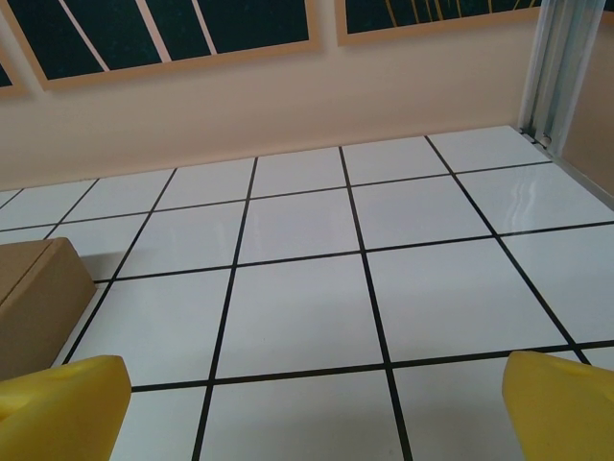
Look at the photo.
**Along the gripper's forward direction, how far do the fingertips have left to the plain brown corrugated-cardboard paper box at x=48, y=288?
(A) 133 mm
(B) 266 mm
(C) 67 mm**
A

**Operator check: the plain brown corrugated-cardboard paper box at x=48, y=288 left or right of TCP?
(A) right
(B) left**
B

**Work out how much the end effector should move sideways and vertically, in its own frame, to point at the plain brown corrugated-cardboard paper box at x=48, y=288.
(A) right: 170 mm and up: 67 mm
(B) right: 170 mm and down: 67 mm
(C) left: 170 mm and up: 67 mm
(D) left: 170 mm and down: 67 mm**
D

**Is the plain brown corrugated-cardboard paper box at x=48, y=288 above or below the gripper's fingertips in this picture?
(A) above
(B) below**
A

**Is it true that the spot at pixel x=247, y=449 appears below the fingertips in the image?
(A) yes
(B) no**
A

